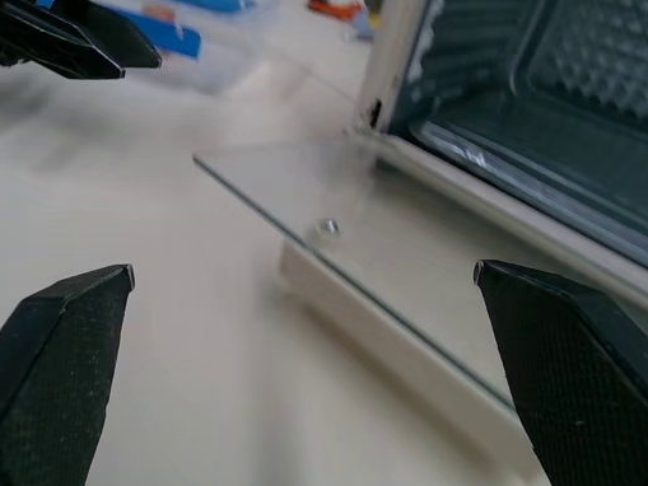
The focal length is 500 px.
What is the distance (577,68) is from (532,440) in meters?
0.42

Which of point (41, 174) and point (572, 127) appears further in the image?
point (572, 127)

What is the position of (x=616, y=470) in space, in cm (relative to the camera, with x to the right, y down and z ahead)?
(3.7, 2.9, 6.6)

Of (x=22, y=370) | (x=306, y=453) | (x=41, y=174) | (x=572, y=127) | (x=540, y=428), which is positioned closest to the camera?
(x=22, y=370)

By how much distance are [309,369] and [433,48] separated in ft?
0.74

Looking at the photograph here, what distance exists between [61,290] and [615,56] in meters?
0.46

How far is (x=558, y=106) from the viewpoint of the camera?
434 millimetres

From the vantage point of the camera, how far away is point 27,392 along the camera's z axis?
5.8 centimetres

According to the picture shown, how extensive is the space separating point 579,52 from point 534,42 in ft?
0.12

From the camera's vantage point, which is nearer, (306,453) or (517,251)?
(306,453)

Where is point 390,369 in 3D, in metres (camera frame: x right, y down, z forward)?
(0.028, 0.054, 0.219)

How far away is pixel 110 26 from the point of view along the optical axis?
0.919 ft

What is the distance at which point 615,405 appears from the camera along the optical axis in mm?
67

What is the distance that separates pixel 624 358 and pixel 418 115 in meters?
0.31

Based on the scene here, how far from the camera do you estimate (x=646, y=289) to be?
0.26 metres

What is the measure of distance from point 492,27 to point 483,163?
4.98 inches

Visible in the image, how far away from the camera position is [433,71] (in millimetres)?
343

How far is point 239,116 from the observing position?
0.40m

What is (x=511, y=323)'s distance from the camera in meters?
0.09

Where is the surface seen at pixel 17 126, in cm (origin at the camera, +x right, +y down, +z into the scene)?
(-20.7, -7.9, 32.1)

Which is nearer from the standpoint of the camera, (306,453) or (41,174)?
(306,453)

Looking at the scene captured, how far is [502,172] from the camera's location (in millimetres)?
318

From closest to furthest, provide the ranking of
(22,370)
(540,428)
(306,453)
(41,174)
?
(22,370) < (540,428) < (306,453) < (41,174)
